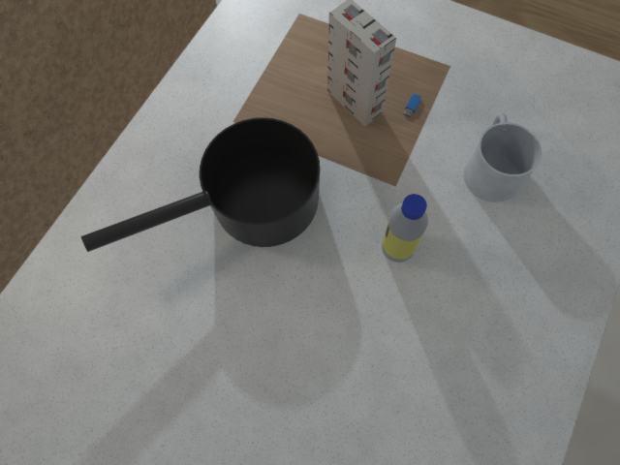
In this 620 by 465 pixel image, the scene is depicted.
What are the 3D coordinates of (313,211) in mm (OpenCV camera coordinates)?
(5, -31, 775)

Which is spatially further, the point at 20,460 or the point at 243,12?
the point at 243,12

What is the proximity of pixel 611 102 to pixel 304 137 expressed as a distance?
1.750 ft

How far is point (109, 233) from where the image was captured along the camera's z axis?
0.67 metres

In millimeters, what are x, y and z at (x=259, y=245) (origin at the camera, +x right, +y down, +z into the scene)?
(-76, 20, 779)

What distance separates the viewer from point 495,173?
0.73 metres

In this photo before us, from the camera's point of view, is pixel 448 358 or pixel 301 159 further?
pixel 301 159

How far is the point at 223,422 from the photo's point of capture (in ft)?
2.27

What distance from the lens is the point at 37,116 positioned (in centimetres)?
93.9

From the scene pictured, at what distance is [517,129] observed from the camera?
76.2 centimetres

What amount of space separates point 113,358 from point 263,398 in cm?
21.8

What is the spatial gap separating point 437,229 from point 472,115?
21.7cm

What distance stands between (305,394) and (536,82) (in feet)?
2.11

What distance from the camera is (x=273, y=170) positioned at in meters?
0.83

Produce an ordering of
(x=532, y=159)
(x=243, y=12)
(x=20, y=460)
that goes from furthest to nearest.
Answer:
(x=243, y=12) → (x=532, y=159) → (x=20, y=460)

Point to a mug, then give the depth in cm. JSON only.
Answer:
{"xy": [504, 156], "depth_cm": 83.0}

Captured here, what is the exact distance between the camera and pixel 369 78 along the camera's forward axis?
75.0cm

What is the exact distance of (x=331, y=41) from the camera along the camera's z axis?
76.8 centimetres

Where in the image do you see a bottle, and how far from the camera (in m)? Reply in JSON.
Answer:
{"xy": [405, 229], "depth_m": 0.667}
